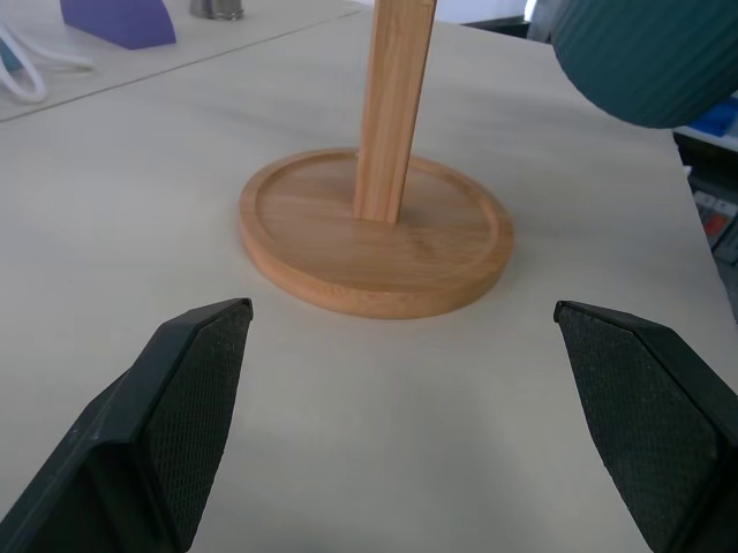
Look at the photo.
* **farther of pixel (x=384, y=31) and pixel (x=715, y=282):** Pixel (x=715, y=282)
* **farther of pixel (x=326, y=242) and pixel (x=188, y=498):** Pixel (x=326, y=242)
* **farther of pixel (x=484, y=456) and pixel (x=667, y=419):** Pixel (x=484, y=456)
